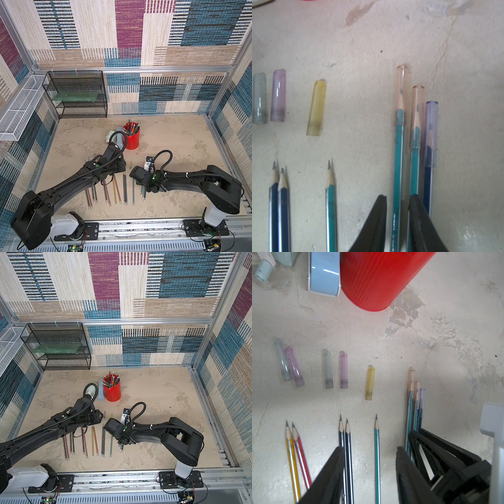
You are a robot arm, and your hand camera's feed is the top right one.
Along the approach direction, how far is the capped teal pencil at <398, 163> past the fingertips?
2.7 centimetres
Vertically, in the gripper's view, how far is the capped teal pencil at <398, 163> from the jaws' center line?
1.1 centimetres up
